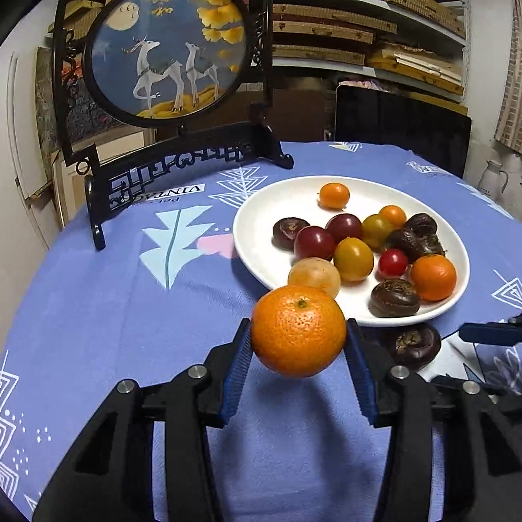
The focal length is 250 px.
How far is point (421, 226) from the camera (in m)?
0.249
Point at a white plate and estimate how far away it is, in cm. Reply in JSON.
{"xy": [291, 198], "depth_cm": 31.8}
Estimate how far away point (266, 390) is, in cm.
15.2
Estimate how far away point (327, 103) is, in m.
1.032
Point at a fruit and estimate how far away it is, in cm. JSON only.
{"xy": [297, 323], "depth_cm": 9.7}
